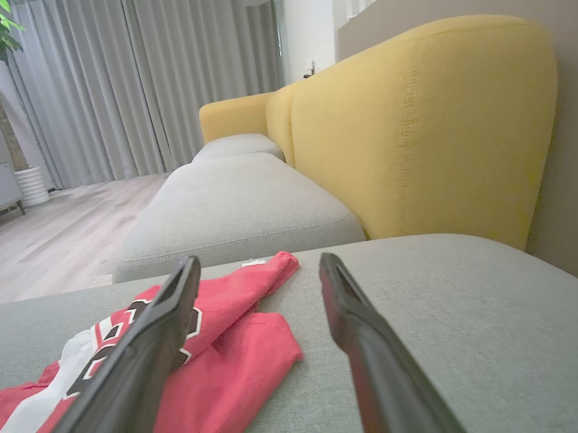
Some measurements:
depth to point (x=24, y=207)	8.5 feet
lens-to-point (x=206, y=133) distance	9.0 feet
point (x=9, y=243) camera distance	5.6 feet
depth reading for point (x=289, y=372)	0.7 feet
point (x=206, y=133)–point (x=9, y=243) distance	5.7 feet
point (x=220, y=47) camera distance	10.6 feet
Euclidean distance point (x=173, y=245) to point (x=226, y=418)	1.5 feet
